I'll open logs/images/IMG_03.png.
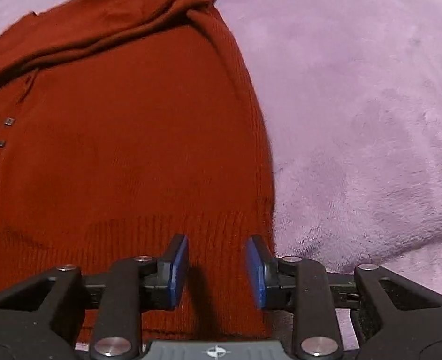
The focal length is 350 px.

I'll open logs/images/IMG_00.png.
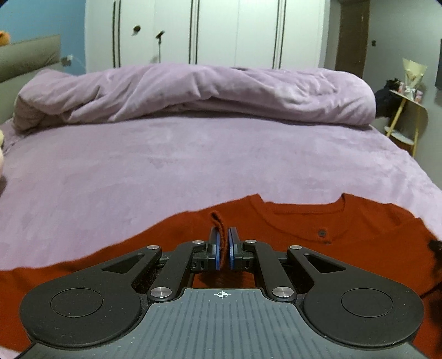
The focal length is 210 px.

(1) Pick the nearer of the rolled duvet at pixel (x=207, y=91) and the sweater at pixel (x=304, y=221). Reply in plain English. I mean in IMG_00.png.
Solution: Between the rolled duvet at pixel (x=207, y=91) and the sweater at pixel (x=304, y=221), the one closer to the camera is the sweater.
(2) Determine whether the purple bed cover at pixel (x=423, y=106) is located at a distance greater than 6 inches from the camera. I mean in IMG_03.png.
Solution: Yep
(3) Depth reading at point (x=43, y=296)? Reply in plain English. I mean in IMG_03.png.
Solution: From where the picture was taken, point (x=43, y=296) is about 3.1 inches away.
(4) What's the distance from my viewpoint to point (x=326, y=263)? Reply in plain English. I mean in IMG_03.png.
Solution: Point (x=326, y=263) lies at roughly 6.5 inches from the camera.
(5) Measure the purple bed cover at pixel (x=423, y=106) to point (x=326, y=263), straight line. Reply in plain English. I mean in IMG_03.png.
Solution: The straight-line distance between the purple bed cover at pixel (x=423, y=106) and point (x=326, y=263) is 4.7 inches.
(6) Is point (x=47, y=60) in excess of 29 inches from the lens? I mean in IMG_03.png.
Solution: Nope
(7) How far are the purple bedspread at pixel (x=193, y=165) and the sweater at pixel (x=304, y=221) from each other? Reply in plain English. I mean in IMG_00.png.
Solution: Measured in 3D, the distance from the purple bedspread at pixel (x=193, y=165) to the sweater at pixel (x=304, y=221) is 9.2 inches.
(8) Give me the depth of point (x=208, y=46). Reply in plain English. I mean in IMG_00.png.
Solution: Point (x=208, y=46) lies at roughly 62.6 inches from the camera.
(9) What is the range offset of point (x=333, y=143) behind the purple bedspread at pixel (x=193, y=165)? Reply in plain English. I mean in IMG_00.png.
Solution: Point (x=333, y=143) sits deeper in the scene than the purple bedspread at pixel (x=193, y=165), by 5.0 inches.
